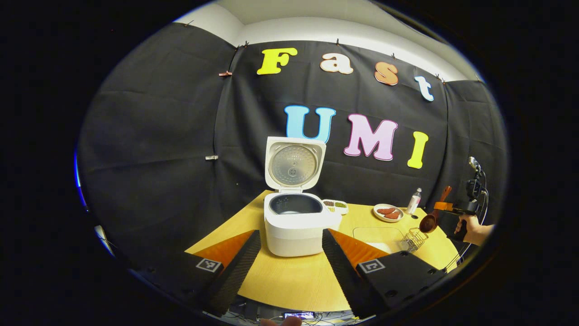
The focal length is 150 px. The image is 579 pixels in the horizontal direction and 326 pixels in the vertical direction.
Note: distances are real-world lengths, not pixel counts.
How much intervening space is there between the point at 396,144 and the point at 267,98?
36.56 inches

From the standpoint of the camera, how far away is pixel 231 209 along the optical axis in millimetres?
1017

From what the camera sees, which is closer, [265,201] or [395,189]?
[265,201]

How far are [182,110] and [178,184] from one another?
489 mm

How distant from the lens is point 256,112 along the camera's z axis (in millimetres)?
912

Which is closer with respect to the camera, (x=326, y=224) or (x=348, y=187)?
(x=326, y=224)

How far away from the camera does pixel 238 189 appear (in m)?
1.037

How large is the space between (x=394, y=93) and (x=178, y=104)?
54.36 inches

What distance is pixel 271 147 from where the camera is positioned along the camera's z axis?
52.7cm

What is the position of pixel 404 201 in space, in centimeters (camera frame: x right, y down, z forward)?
(82.4, 29.1, 78.5)

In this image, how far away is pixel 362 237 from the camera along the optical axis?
1.593 feet

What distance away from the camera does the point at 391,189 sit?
2.579 feet

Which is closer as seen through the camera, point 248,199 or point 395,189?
point 395,189

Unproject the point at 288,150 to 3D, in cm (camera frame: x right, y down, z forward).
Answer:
(-0.9, -7.0, 54.1)

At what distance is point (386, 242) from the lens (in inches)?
16.85

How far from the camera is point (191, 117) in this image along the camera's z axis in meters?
0.689

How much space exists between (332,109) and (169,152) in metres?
1.020
